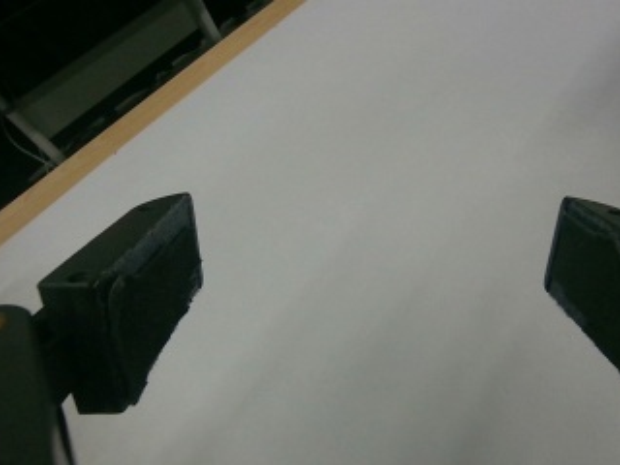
Question: The spot at x=80, y=239 and the spot at x=0, y=369: distance?
a. 16.7 cm b. 44.3 cm c. 27.2 cm d. 10.3 cm
Answer: c

Question: Does the spot at x=539, y=142 or the spot at x=155, y=159 sit farther from the camera?
a. the spot at x=539, y=142 b. the spot at x=155, y=159
Answer: b

Question: How far apart are the spot at x=619, y=382 and the spot at x=384, y=206 in real space, point to point?
a. 13.0 cm b. 9.1 cm
Answer: a

Question: Check whether the distance from the camera to the spot at x=619, y=382 is below 20 cm.
a. Yes b. No
Answer: a

Question: How much farther into the scene does the spot at x=80, y=239 lie than the spot at x=146, y=245?
a. 39.9 cm b. 12.3 cm c. 6.8 cm d. 22.1 cm
Answer: d

Question: I'm wondering how far the spot at x=155, y=159 is from the spot at x=539, y=142.
a. 57.5 cm b. 27.0 cm
Answer: b

Question: please estimate depth for the spot at x=0, y=369
a. 11.3 cm b. 5.8 cm
Answer: b

